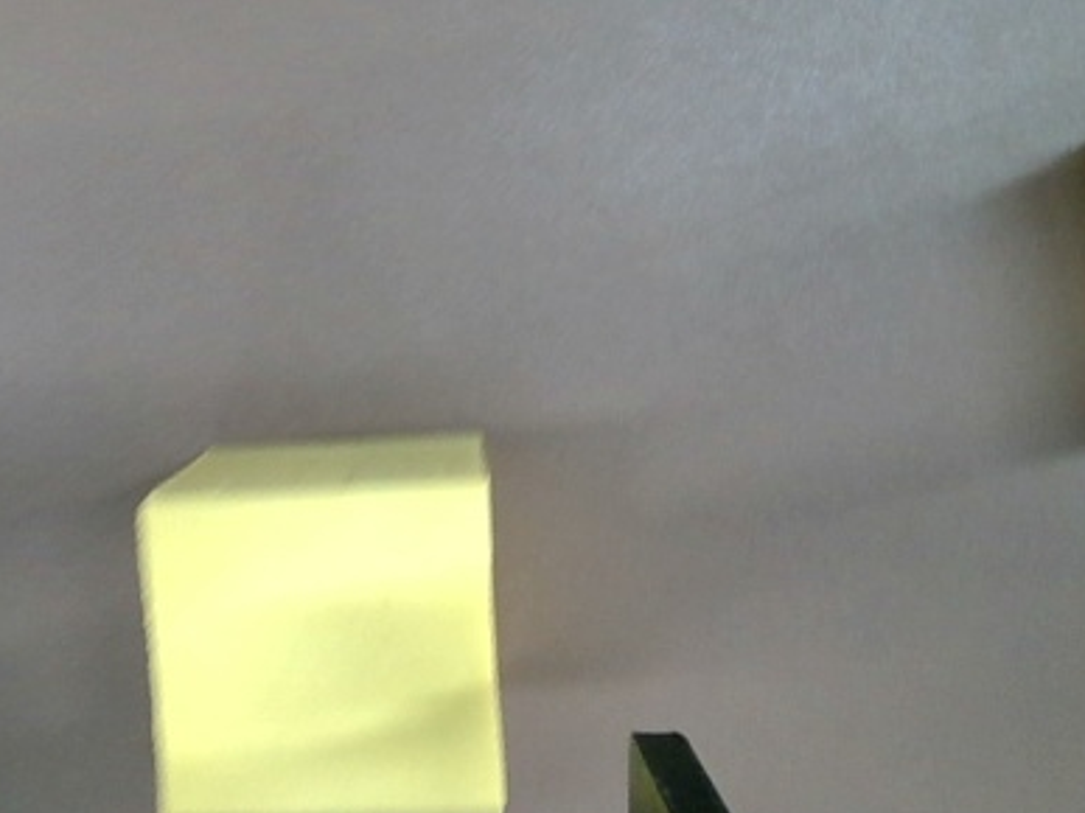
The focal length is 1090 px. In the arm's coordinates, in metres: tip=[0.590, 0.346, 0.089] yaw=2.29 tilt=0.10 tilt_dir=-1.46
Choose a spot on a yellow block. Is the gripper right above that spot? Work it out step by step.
Yellow block: pixel (315, 578)
Where the gripper would land: (333, 688)
Gap right in the picture ≈ -0.003 m
Gap up in the picture ≈ 0.020 m
Picture right, in the arm's axes = (cos(yaw), sin(yaw)) = (cos(2.29), sin(2.29)) = (-0.659, 0.752)
Picture up, in the arm's axes = (-sin(yaw), cos(yaw)) = (-0.752, -0.659)
Move = gap right × picture right + gap up × picture up = -0.003 × (-0.659, 0.752) + 0.020 × (-0.752, -0.659) = (-0.013, -0.015) m
New position = tip + move = (0.590, 0.346) + (-0.013, -0.015) = (0.577, 0.331) m
Length of the move = √((-0.013)² + (-0.015)²) = 0.01985 m
Lined up (within 0.02 m)? 0.01985 < 0.02, so yes
